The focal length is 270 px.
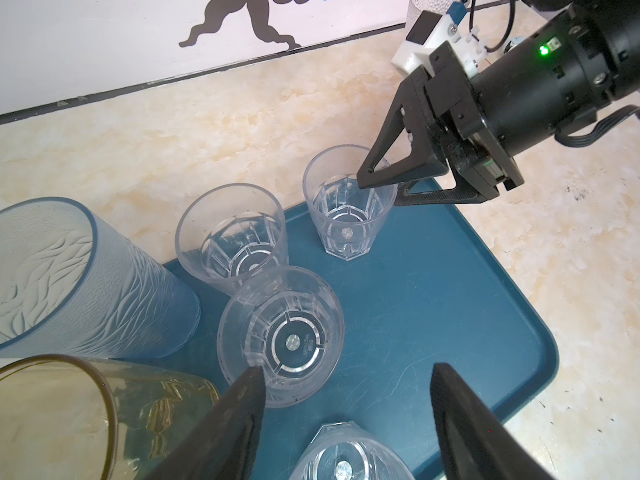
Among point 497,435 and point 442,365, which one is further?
point 442,365

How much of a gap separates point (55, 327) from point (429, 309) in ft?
0.908

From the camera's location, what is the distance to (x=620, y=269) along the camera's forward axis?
0.932 ft

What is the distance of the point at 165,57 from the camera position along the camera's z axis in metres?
0.443

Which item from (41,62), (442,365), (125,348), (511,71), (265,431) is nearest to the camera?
(442,365)

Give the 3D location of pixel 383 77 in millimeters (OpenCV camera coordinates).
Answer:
(106, -253, 429)

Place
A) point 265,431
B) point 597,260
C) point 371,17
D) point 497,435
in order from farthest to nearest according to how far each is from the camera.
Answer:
point 371,17 > point 597,260 > point 265,431 > point 497,435

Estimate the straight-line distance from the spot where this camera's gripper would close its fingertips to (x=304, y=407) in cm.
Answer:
17.7

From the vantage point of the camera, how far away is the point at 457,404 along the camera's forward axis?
0.073 m

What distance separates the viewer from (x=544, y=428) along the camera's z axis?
23.3 cm

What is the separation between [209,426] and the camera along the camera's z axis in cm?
7.0

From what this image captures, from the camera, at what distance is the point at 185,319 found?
10.26 inches

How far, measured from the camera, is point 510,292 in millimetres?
274

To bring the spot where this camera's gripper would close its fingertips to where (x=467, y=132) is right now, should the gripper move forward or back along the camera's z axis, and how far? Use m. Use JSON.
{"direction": "forward", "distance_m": 0.045}

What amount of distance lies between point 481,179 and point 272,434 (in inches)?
9.99

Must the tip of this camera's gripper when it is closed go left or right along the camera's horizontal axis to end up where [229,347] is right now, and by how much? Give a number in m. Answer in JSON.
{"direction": "left", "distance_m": 0.070}

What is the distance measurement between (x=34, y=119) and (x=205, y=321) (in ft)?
1.268

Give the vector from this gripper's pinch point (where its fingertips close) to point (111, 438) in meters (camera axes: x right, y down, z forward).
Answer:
(-0.093, 0.029, 0.027)

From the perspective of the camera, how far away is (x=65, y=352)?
6.59 inches

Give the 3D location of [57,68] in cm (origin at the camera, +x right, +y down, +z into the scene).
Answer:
(-37.1, -22.9, 41.0)

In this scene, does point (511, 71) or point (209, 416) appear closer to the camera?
point (209, 416)

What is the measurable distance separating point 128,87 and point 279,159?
29.0 cm

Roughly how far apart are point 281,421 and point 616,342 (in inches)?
13.54

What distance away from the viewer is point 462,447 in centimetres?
7.1

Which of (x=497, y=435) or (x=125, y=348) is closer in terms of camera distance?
(x=497, y=435)

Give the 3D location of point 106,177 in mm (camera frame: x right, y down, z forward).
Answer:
(-267, -74, 363)

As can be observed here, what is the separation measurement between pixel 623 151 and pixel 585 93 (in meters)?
0.386
